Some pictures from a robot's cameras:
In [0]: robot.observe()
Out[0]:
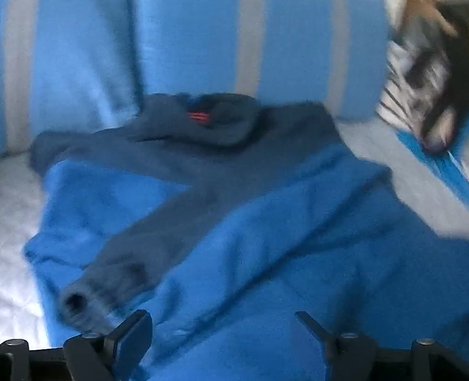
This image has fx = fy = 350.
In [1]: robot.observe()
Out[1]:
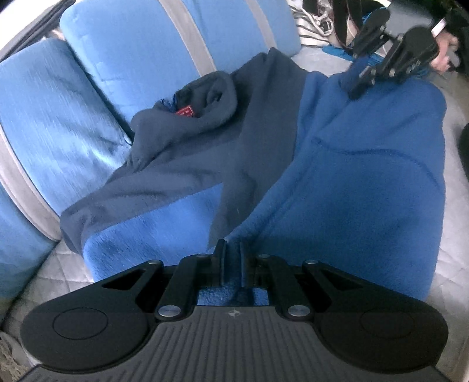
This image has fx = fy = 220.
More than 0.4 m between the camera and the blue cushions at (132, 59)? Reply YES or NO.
NO
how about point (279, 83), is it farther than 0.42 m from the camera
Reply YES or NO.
NO
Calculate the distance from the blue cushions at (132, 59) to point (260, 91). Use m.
0.22 m
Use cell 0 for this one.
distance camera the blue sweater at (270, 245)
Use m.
Depth: 0.32 m.
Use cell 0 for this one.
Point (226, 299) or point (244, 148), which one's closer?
Point (226, 299), by the look of it.
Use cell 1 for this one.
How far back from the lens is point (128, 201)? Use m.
Roughly 0.22 m from the viewpoint.
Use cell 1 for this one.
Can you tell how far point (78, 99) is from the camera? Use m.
Depth: 0.24 m.
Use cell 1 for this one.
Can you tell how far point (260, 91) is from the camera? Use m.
Roughly 0.31 m.
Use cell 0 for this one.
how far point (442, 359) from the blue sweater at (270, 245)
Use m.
About 0.25 m apart.
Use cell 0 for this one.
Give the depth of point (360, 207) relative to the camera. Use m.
Roughly 0.39 m.
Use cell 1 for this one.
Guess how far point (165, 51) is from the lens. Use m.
0.30 m, roughly.
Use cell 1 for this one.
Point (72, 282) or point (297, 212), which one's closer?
Should be point (297, 212).
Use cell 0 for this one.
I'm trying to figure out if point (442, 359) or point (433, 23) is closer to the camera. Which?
That would be point (442, 359).
